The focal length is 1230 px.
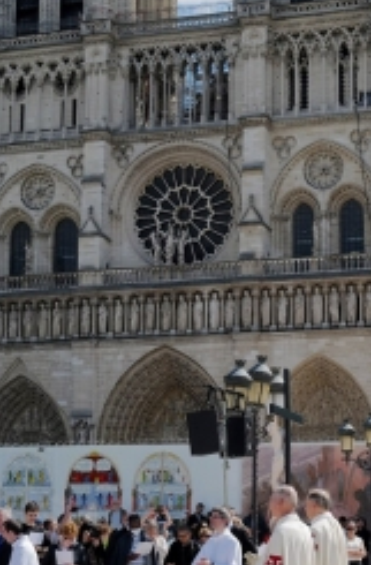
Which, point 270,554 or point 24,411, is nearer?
point 270,554

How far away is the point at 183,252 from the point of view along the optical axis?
36411 millimetres

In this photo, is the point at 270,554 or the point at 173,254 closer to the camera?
the point at 270,554

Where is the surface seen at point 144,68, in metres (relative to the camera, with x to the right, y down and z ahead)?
(-1.28, -6.61, 37.79)

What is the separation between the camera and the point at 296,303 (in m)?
33.6

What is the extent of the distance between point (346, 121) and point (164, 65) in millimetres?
6248

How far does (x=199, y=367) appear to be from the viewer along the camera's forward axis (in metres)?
34.3

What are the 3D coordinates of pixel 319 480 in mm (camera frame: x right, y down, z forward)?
(2820, 4176, 25865)

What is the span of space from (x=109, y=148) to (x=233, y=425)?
23.6m

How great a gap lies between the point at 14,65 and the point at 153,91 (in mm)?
4663

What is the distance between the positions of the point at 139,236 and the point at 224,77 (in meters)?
5.45

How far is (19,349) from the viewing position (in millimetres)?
36458

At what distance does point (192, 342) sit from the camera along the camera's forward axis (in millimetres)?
34388

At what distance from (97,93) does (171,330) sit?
784cm

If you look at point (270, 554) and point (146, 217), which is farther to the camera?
point (146, 217)

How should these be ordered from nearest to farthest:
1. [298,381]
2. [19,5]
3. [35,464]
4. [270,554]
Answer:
[270,554] → [35,464] → [298,381] → [19,5]

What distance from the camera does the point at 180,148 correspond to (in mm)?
36691

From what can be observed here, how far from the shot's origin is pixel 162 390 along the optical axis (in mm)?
35620

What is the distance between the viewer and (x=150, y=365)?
1384 inches

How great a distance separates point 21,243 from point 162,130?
5.84m

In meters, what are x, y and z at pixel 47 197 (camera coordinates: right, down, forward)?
(-4.26, -2.64, 38.05)

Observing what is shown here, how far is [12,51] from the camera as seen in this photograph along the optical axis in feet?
127

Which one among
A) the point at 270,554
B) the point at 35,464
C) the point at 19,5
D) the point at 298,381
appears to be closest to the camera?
the point at 270,554
